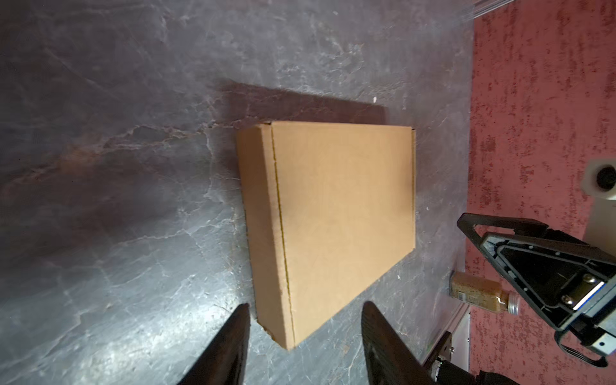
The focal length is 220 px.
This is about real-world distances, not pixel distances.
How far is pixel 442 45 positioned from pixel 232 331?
1.757 ft

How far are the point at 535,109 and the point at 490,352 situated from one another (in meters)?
0.624

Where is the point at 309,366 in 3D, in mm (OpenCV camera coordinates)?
(4, 163, 216)

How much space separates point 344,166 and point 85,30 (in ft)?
0.534

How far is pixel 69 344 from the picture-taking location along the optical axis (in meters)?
0.106

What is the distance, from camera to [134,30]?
0.384ft

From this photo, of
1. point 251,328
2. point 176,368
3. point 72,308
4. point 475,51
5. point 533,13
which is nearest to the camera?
point 72,308

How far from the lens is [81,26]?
0.341 feet

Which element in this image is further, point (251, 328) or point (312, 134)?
point (251, 328)

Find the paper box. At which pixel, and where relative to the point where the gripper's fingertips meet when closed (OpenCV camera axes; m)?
(333,217), offset (0.022, -0.032, 0.073)

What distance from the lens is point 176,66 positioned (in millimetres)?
130

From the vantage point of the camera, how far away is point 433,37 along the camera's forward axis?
0.383 meters

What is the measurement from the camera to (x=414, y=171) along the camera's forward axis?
257mm

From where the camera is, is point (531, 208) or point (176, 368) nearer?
point (176, 368)

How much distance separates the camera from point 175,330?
13.6 centimetres

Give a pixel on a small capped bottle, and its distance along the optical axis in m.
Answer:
[480, 295], 0.464 m

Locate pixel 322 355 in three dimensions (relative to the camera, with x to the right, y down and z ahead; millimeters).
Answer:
(18, 162, 228)

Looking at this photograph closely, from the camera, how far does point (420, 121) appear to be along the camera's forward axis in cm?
36.2

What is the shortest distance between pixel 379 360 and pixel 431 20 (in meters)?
0.483
